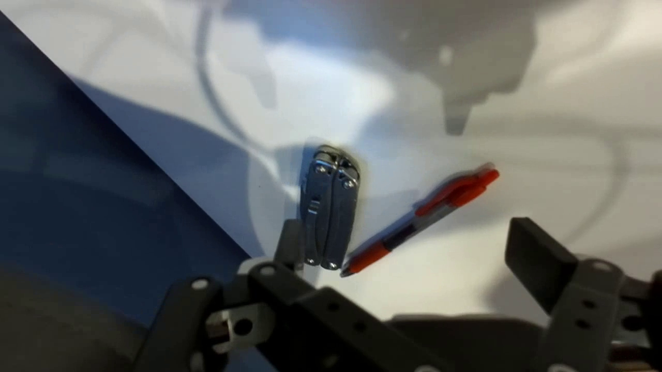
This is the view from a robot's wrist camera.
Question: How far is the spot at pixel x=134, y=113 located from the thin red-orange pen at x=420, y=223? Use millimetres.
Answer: 188 millimetres.

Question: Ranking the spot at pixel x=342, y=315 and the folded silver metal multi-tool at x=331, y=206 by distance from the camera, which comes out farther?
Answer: The folded silver metal multi-tool at x=331, y=206.

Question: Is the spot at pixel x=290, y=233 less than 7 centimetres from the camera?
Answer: No.

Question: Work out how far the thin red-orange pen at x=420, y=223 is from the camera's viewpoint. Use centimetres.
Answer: 23.6 centimetres.

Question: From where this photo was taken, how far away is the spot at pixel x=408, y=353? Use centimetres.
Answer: 7.4 centimetres.

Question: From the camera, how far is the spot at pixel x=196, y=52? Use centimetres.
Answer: 19.7 centimetres.

